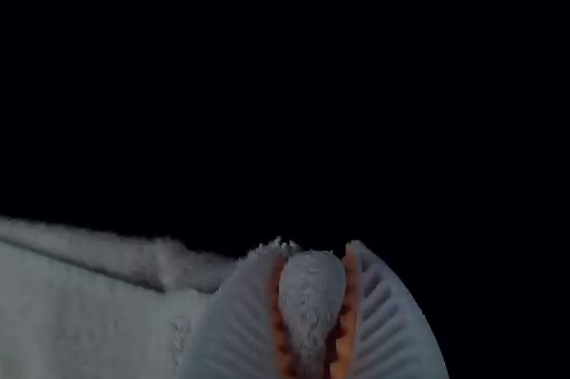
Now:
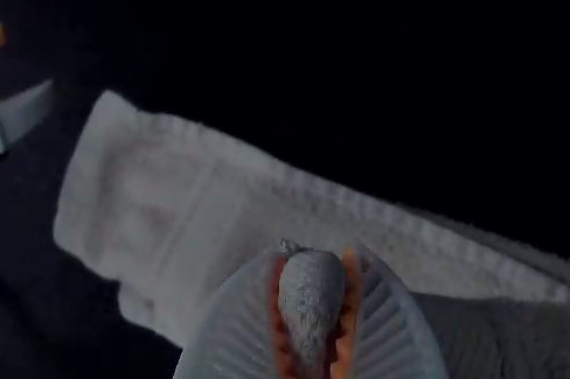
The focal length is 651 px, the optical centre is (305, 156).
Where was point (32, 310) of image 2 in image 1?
out of view
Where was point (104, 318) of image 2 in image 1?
out of view
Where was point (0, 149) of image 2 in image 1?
out of view
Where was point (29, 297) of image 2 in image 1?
out of view
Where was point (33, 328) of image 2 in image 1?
out of view
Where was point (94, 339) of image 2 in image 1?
out of view
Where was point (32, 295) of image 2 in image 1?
out of view
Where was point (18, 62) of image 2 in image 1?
out of view
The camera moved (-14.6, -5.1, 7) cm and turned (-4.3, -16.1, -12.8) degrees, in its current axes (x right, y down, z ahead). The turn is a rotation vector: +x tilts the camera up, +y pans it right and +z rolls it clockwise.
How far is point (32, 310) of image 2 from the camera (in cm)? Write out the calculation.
Same point in image 1: out of view, so can't triangulate
Depth by eye ≈ 37.1 cm
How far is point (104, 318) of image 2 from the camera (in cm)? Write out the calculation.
Same point in image 1: out of view, so can't triangulate
Depth by eye ≈ 33.1 cm
